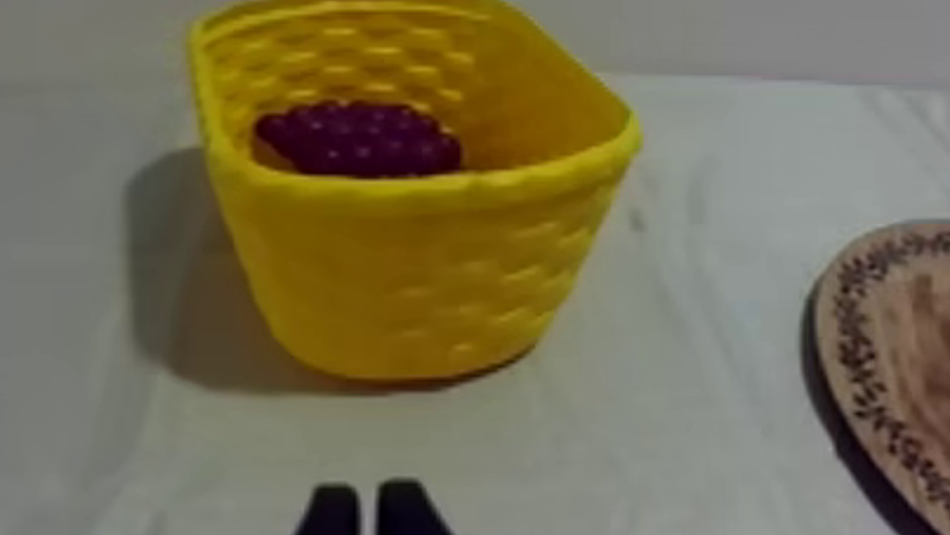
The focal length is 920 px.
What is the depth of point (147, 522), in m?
0.35
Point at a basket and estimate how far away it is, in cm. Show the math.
Position in the image: (416, 260)
Edges: (220, 208), (638, 149)
Apparent size = √((638 − 220)² + (208 − 149)²) = 422 px
Physical size ≈ 17.7 cm
Distance = focal length × physical size / apparent size = 920 × 17.7 / 422 = 38.6 cm
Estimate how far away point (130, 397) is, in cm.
41.3
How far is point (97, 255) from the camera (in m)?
0.51
